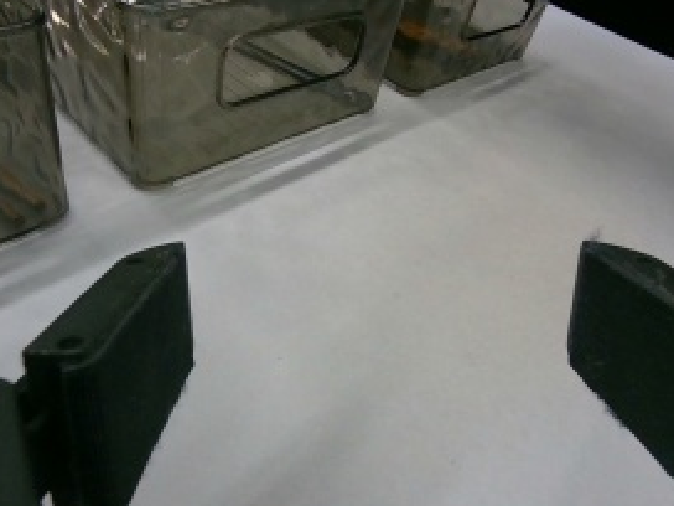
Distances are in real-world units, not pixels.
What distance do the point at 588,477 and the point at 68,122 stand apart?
251 mm

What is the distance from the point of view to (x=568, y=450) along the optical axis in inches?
6.88

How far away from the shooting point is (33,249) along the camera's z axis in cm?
19.0

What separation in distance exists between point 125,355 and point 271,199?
168 mm

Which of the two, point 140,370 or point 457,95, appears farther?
point 457,95

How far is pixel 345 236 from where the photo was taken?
22.8 centimetres

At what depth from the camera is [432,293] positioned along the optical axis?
0.214m

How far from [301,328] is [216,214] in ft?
0.213

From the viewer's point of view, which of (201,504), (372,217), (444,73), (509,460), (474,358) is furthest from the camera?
(444,73)

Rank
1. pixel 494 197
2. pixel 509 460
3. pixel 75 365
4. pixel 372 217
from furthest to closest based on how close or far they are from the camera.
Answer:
pixel 494 197 > pixel 372 217 > pixel 509 460 > pixel 75 365

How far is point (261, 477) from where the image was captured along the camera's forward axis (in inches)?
5.90

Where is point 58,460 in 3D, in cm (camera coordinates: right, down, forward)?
(-3.4, 2.6, 6.7)

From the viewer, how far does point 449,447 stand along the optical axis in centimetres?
16.7

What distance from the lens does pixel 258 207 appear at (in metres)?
0.230

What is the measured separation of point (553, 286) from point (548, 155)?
11.5 cm

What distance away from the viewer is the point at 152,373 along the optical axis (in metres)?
0.081

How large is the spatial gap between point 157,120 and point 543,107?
0.874 feet

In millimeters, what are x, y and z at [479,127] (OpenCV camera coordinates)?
(86, -76, 321)

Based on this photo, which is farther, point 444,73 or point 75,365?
point 444,73

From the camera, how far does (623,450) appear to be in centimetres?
17.9

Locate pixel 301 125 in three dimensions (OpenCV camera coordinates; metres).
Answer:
(-0.018, -0.063, 0.265)

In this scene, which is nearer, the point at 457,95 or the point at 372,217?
the point at 372,217

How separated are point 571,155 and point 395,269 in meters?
0.168
